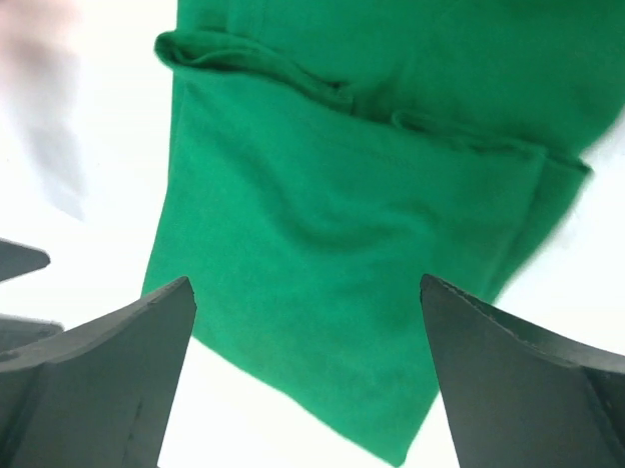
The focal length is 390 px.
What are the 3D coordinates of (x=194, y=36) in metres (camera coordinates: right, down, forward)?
(-0.066, -0.110, 0.218)

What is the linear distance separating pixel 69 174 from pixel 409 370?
31.6 cm

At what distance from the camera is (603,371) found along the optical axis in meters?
0.061

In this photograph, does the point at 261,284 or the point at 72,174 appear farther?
the point at 72,174

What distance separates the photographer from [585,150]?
0.538 feet

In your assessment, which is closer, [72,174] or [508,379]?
[508,379]

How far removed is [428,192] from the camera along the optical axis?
7.49 inches

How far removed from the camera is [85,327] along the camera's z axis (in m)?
0.094

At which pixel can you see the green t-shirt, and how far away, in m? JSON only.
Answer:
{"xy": [305, 289], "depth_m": 0.233}

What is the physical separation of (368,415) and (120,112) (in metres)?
0.270

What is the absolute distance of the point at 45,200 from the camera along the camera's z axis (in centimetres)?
36.1

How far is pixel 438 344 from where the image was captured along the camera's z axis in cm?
13.0

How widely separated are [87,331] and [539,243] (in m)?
0.176

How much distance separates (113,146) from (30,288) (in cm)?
23.2

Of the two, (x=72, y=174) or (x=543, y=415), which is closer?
(x=543, y=415)

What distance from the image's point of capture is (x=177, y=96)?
248 millimetres

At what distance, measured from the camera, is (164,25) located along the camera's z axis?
24.7 cm

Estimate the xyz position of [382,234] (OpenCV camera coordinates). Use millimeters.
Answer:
(37, 1, 205)
